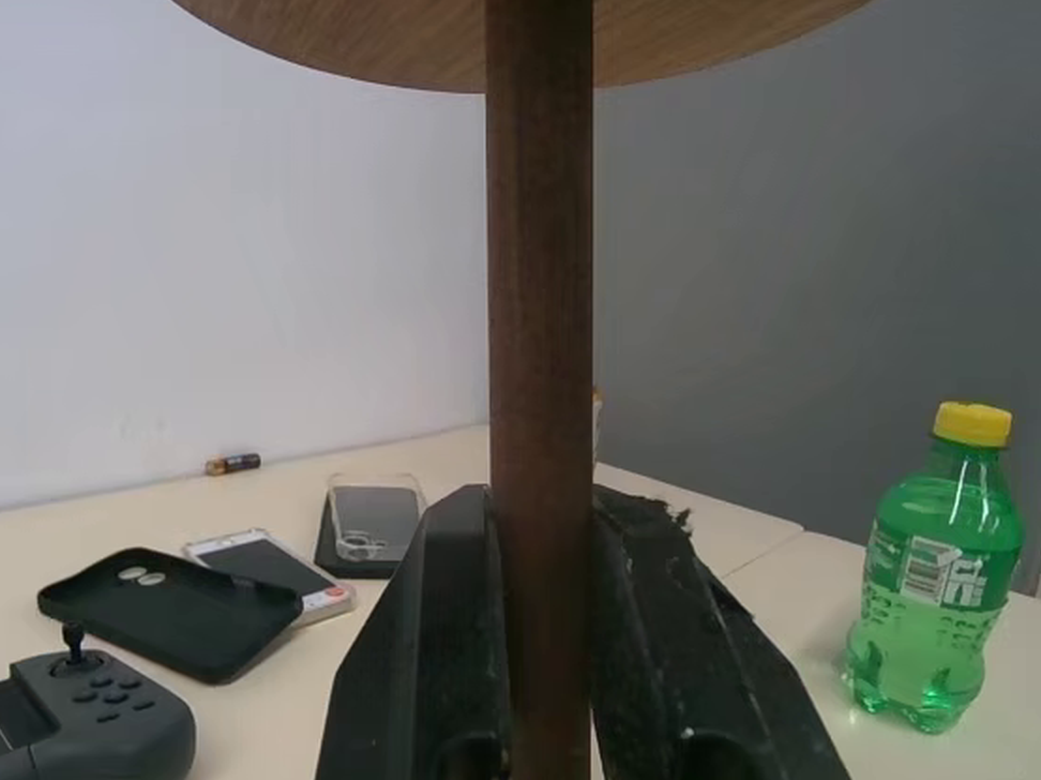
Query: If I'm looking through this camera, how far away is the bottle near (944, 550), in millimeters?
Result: Estimated at 339 millimeters.
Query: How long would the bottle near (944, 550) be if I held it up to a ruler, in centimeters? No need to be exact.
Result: around 16 centimeters
